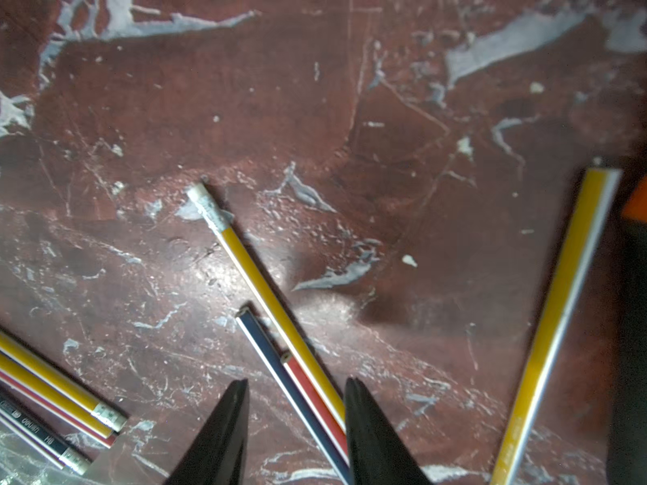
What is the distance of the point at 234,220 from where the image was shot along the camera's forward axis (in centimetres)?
10.9

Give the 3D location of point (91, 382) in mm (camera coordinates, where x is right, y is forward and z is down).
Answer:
(-142, 153, 80)

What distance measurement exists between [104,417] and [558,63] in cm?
25.8

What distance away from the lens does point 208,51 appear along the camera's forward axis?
0.293 ft

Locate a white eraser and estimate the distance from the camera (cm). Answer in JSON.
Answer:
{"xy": [197, 193], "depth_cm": 10.6}

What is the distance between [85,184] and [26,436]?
0.622 ft

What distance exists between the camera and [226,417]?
0.07 m

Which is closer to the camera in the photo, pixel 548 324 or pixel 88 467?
pixel 548 324

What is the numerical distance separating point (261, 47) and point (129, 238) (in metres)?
0.10

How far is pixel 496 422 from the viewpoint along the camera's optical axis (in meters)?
0.13

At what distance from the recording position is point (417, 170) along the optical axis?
0.316 feet

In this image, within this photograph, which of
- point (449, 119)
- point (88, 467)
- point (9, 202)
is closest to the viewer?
point (449, 119)

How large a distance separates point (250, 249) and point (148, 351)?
8.7cm

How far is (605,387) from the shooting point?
0.12m

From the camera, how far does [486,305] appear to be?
0.11 metres

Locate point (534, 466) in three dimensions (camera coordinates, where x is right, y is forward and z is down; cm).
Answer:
(9.2, 13.3, 9.2)

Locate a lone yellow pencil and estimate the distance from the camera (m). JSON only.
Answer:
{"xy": [557, 319], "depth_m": 0.104}

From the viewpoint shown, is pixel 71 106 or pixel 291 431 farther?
pixel 291 431

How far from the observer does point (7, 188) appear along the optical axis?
0.12 meters
